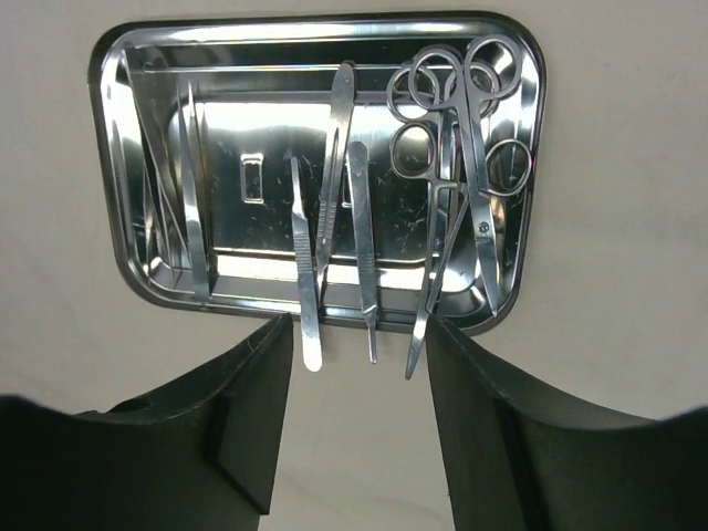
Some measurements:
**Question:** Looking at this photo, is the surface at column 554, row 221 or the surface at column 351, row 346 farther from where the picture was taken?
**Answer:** surface at column 351, row 346

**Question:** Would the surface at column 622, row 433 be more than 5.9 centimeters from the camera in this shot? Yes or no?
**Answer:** No

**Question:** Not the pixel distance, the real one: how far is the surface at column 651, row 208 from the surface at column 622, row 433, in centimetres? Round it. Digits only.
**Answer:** 21

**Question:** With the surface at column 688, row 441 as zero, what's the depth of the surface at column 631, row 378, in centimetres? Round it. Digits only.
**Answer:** 21

